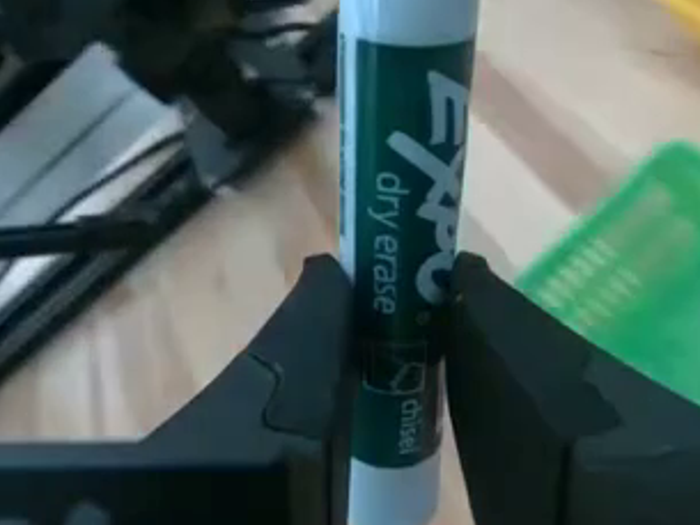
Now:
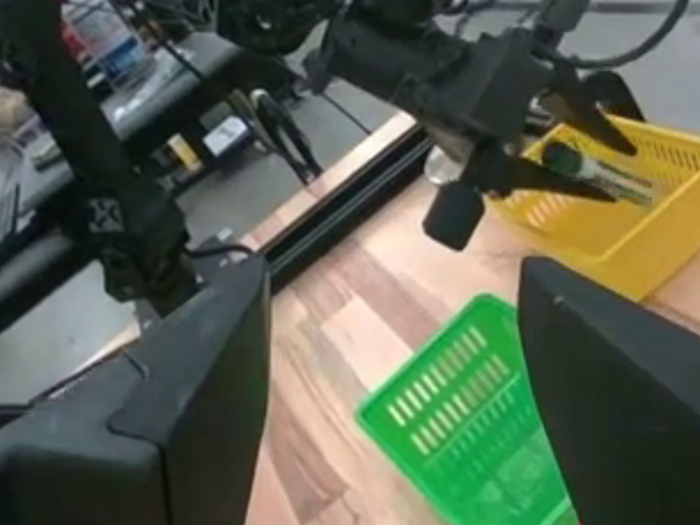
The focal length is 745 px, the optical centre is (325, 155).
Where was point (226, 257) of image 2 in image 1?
[280, 37]
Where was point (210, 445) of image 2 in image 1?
on the gripper
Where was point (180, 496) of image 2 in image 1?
on the gripper
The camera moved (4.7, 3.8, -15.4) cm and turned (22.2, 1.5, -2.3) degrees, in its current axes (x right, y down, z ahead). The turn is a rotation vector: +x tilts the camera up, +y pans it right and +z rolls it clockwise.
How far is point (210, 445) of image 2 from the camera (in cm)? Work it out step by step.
In image 1: it moves with the camera, so can't triangulate
Depth by eye ~ 7.2 cm
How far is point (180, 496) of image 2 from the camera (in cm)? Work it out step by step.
In image 1: it moves with the camera, so can't triangulate
Depth by eye ~ 6.3 cm
